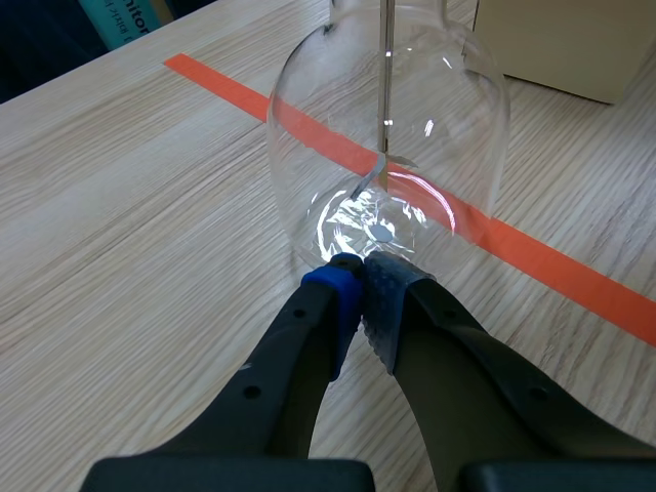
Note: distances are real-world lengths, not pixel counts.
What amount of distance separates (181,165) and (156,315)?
0.102 meters

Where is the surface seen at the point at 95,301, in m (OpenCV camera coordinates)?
(-0.113, 0.022, 0.192)

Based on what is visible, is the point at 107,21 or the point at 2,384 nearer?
the point at 2,384

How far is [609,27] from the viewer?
0.210 meters

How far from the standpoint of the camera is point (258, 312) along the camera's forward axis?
179 mm

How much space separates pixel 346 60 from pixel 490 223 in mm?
111

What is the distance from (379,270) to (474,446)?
0.052m

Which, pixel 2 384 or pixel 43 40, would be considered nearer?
pixel 2 384

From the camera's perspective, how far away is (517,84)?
0.257m

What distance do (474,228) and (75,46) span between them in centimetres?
38.6

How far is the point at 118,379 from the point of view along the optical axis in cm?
16.7

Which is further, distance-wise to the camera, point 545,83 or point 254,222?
point 545,83

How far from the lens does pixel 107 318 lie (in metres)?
0.185

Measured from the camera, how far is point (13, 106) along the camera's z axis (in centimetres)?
30.8

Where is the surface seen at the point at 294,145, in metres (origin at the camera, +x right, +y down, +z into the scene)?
(-0.013, -0.039, 0.144)

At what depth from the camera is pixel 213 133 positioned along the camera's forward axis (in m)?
0.259

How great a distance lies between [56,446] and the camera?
15.4cm

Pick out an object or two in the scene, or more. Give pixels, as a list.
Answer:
- small foil leaf (369,177)
- thin rod (384,83)
